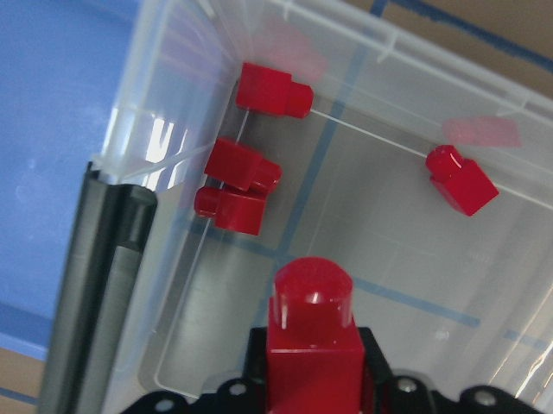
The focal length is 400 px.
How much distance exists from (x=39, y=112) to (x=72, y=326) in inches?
8.64

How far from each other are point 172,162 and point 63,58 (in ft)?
0.542

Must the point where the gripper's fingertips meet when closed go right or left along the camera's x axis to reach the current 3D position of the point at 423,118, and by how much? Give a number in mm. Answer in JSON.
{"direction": "right", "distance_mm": 90}

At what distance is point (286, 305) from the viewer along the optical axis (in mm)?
133

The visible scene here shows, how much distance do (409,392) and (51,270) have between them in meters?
0.356

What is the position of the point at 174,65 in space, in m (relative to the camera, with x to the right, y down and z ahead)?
(-0.049, -0.068, 0.189)

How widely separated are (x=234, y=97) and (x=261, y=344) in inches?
9.28

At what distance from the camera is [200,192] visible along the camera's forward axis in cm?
32.2

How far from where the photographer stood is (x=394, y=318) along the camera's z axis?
15.17 inches

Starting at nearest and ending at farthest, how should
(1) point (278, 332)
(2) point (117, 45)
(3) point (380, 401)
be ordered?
(3) point (380, 401), (1) point (278, 332), (2) point (117, 45)

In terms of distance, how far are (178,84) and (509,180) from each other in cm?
29.3

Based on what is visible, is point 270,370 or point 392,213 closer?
point 270,370

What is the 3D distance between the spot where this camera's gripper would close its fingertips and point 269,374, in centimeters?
3.4

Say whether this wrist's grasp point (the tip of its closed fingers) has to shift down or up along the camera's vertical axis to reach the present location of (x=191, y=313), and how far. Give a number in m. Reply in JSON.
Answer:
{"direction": "down", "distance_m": 0.043}

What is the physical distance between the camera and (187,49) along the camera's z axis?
19.9 cm

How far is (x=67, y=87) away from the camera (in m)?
0.327

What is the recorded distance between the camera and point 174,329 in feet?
1.264

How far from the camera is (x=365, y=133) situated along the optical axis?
1.117 feet

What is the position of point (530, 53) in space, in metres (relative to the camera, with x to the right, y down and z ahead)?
(0.206, -0.127, 0.328)

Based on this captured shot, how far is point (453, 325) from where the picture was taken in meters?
0.388

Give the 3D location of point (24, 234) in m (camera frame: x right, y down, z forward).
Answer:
(-0.228, 0.023, 0.359)

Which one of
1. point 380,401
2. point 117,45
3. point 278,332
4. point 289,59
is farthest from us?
point 117,45

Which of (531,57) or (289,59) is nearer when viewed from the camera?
(289,59)

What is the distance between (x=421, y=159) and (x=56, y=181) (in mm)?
316

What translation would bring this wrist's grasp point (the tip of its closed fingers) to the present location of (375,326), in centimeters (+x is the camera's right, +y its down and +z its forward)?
(8.1, 5.7, 22.7)

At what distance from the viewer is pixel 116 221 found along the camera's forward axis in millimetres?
182
